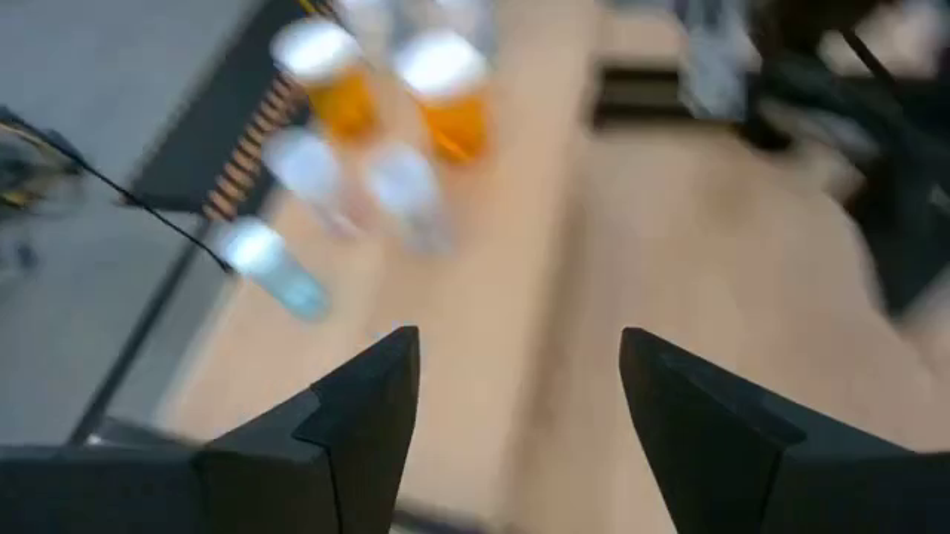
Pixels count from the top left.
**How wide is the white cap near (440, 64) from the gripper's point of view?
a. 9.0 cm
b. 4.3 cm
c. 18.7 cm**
b.

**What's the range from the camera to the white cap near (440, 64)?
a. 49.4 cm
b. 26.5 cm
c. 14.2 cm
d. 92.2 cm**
b.

